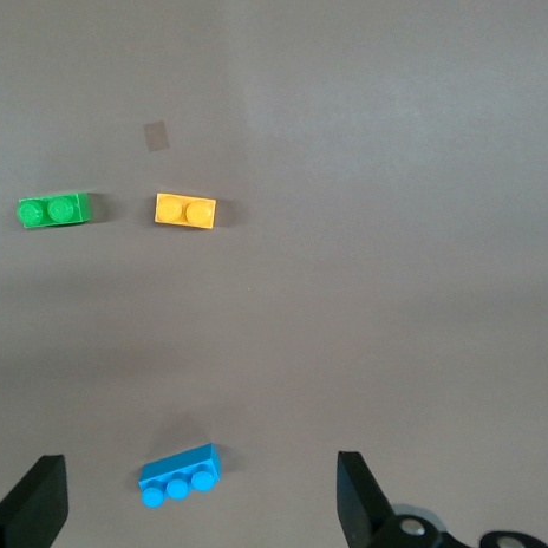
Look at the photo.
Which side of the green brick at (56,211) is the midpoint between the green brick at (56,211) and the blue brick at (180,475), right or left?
right
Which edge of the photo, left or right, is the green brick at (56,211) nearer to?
left
